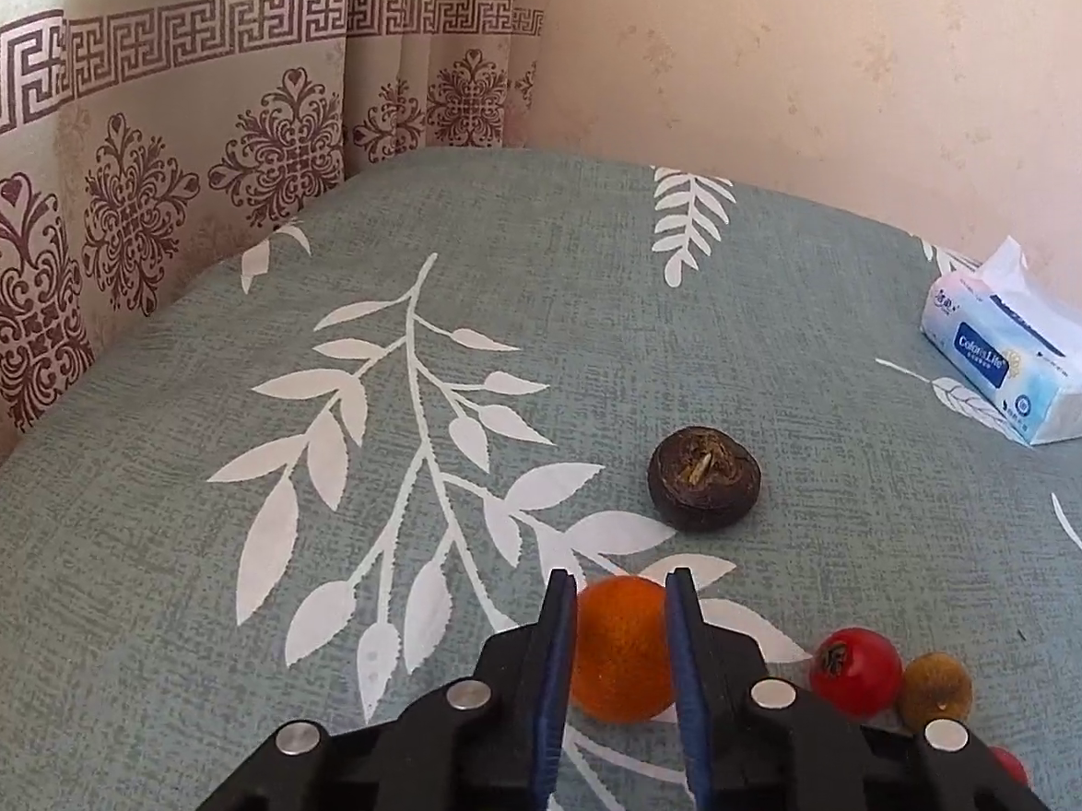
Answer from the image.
### To reach the dark brown fruit at pixel [699, 476] in this image, which way should the orange at pixel [623, 671] go vertically?
up

### Does the dark brown fruit at pixel [699, 476] span less than 90 millimeters in width?
Yes.

### Against the orange at pixel [623, 671], is the dark brown fruit at pixel [699, 476] farther from or nearer to the camera? Reply farther or closer.
farther

### With respect to the small yellow-brown fruit at pixel [935, 684], what is the relative position of the dark brown fruit at pixel [699, 476] along the camera's left/right, up/down and forward/back axes? Use millimeters. Roughly is fine.
left: 68, up: 62, forward: 49

